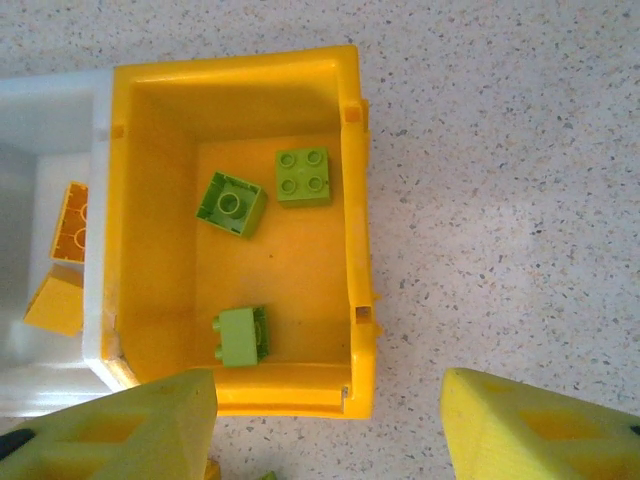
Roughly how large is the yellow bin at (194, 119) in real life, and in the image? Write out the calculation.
Actual size ≈ 18.0 cm
Opposite edges: (238, 414), (246, 57)
Apparent size = √((246 − 238)² + (414 − 57)²) = 357 px
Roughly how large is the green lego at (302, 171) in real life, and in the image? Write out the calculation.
Actual size ≈ 3.4 cm
Opposite edges: (301, 149), (304, 206)
Apparent size = √((304 − 301)² + (206 − 149)²) = 57 px
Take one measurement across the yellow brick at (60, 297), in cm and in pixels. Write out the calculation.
Actual size ≈ 3.8 cm
Opposite edges: (50, 330), (69, 268)
Apparent size = √((69 − 50)² + (330 − 268)²) = 65 px
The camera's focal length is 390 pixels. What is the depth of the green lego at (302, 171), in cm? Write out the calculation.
Depth = focal length × actual size ÷ apparent size = 390 × 3.4 ÷ 57 = 23.3 cm
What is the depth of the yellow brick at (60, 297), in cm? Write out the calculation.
Depth = focal length × actual size ÷ apparent size = 390 × 3.8 ÷ 65 = 22.8 cm
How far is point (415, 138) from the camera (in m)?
0.249
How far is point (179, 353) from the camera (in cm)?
22.8
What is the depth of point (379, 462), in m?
0.228
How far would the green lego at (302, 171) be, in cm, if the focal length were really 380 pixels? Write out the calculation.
Depth = focal length × actual size ÷ apparent size = 380 × 3.4 ÷ 57 = 22.7 cm
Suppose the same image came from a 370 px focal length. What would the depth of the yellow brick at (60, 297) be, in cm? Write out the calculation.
Depth = focal length × actual size ÷ apparent size = 370 × 3.8 ÷ 65 = 21.6 cm
